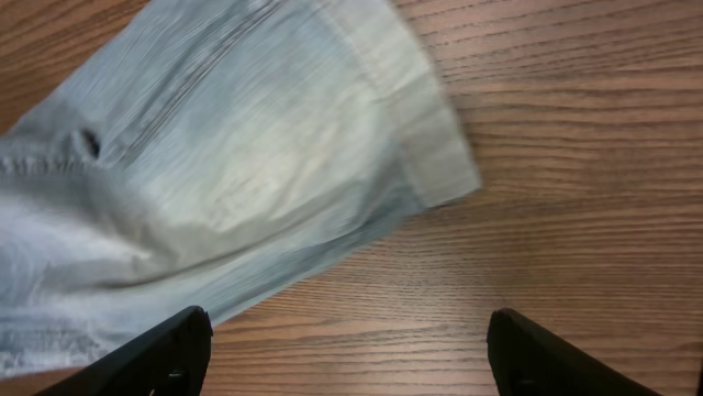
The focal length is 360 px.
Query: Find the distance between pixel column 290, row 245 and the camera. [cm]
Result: 27.0
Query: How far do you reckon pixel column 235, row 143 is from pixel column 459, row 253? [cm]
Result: 17.7
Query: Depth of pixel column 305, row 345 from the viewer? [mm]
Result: 288
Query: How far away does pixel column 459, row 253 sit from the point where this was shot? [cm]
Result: 24.0
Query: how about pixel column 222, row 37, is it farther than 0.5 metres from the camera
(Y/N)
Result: N
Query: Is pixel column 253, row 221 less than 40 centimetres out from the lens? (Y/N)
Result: Y
